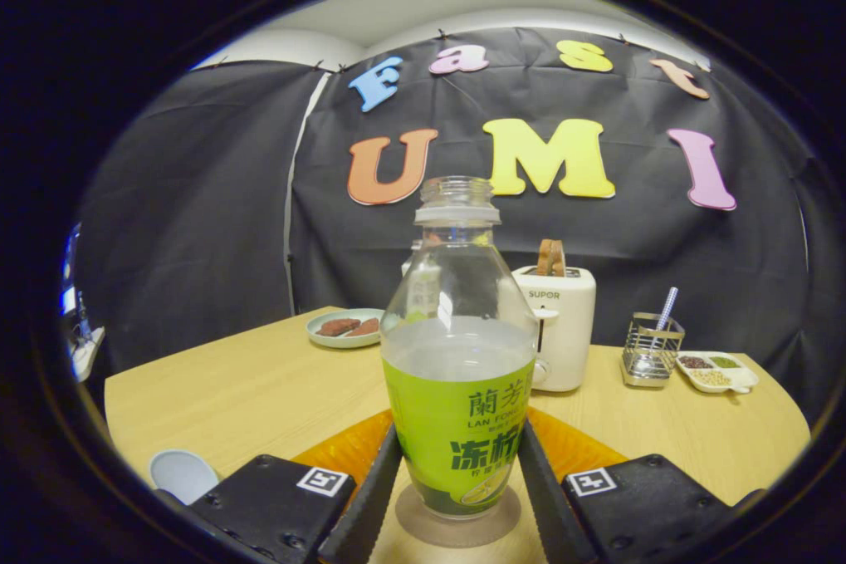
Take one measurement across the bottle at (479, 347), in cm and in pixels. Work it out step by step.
Physical size: about 5.8 cm
Endpoints: (381, 347), (535, 347)
Size in pixels = 535 - 381 = 154 px
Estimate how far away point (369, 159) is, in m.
0.682
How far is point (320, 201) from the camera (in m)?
0.740
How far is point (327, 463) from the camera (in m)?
0.078
